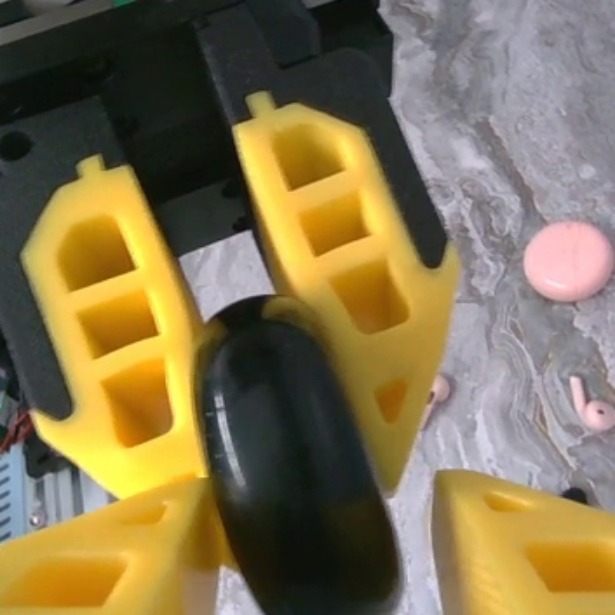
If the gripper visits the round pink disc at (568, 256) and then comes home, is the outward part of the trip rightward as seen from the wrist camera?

yes

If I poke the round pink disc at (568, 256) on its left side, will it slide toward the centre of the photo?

no

